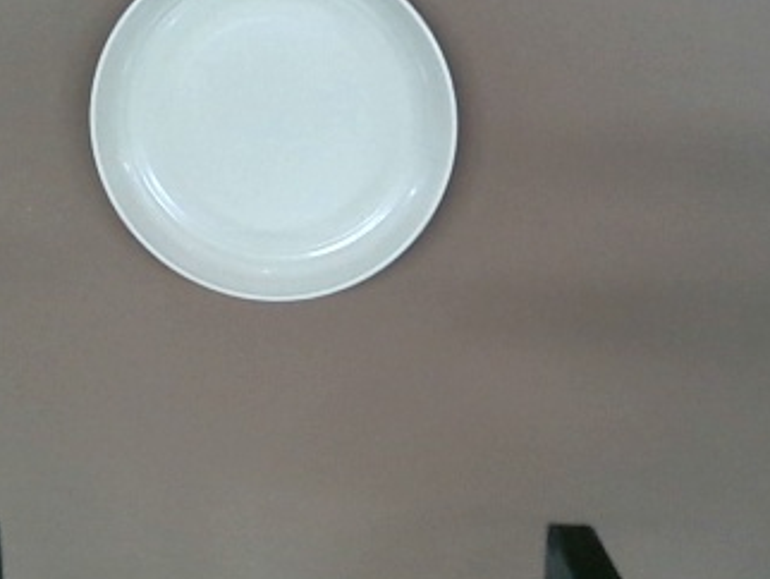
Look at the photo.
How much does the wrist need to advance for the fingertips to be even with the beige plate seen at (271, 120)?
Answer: Approx. 36.9 centimeters.
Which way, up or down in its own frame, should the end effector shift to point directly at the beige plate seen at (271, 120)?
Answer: Up.
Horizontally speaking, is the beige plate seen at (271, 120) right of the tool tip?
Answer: no
